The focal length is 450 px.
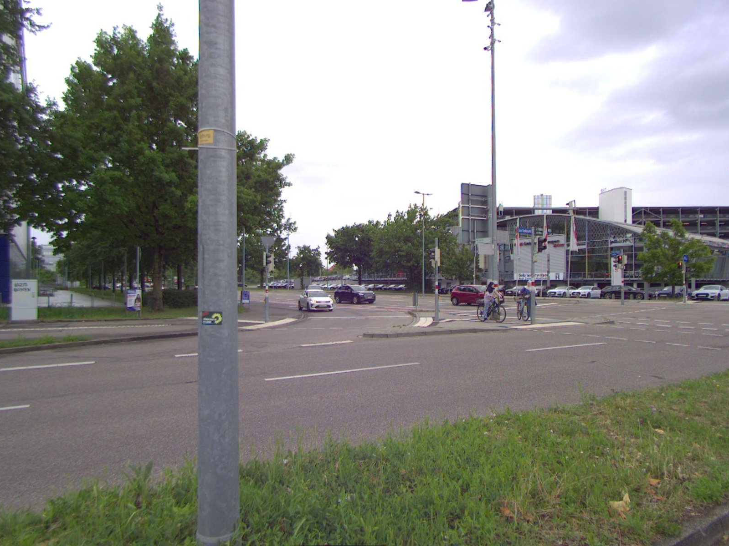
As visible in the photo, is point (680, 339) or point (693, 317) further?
point (693, 317)

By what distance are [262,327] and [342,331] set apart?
4.05 meters

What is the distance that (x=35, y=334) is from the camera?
1084 centimetres

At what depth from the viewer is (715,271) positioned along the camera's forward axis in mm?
67465

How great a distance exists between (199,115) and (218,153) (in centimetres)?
18

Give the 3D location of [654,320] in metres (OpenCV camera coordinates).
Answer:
(11.14, 1.76, 17.79)

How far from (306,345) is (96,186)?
48.5 ft

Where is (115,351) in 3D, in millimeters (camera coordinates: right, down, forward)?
(-5390, 1634, 9427)

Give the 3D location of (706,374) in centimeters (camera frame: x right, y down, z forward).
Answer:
(481, 137, 655)

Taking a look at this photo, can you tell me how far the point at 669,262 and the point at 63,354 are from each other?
43554 mm

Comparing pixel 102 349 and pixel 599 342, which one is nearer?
pixel 102 349

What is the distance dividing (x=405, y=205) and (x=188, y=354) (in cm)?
5770

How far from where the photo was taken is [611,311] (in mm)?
21788

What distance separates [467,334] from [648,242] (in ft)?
115

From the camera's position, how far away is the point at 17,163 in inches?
737

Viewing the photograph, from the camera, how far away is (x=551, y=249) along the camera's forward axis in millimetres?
68238

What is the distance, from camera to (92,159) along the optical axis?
20.2 m

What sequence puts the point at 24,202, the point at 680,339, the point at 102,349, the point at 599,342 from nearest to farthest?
1. the point at 102,349
2. the point at 599,342
3. the point at 680,339
4. the point at 24,202

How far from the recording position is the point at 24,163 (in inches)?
853

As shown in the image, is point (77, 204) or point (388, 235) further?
point (388, 235)

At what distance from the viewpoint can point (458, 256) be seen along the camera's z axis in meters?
56.4

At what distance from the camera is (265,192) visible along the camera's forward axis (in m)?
25.6

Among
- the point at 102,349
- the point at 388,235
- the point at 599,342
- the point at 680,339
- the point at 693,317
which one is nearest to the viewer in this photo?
the point at 102,349
